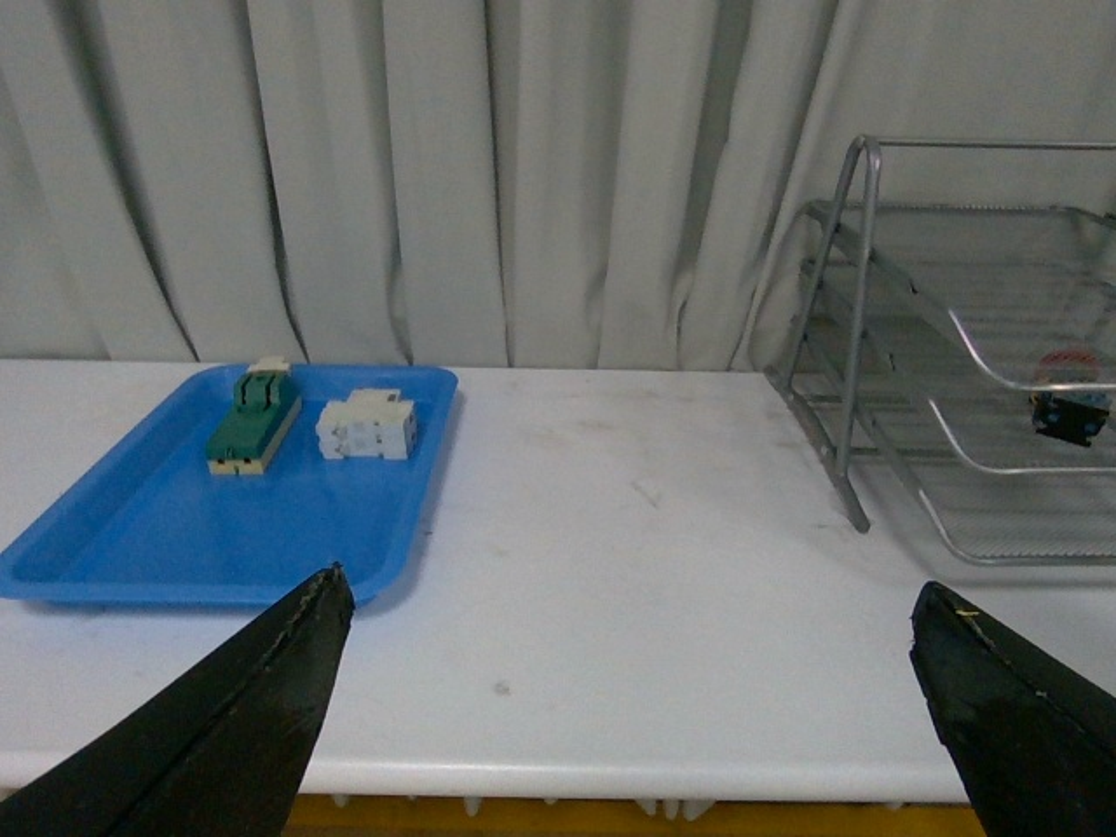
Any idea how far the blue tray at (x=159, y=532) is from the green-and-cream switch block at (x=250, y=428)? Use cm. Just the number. 11.1
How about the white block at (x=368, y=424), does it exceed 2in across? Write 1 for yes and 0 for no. 1
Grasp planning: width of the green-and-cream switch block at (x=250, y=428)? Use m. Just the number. 0.053
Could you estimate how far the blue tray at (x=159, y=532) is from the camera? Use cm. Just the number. 50.8
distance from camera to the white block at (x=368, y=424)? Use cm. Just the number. 57.6
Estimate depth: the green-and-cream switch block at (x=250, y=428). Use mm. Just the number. 579
